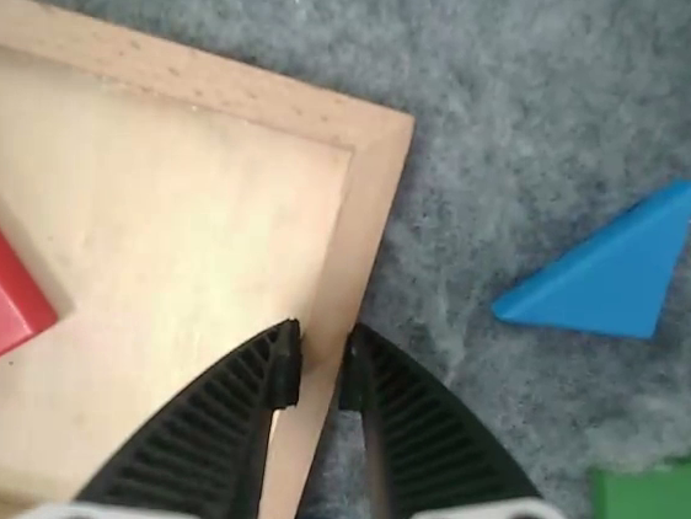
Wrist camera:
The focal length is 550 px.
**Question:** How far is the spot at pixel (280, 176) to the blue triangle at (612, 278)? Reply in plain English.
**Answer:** As the crow flies, the spot at pixel (280, 176) to the blue triangle at (612, 278) is 7.5 cm.

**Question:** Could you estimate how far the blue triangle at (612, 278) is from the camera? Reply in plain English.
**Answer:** The estimated depth of the blue triangle at (612, 278) from the camera is 11.8 cm.

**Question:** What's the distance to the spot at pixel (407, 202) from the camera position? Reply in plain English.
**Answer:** The distance from the camera to the spot at pixel (407, 202) comes out to 12.3 cm.

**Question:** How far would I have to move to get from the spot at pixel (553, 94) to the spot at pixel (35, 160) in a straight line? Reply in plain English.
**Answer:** distance from the spot at pixel (553, 94) to the spot at pixel (35, 160) is roughly 11.2 cm

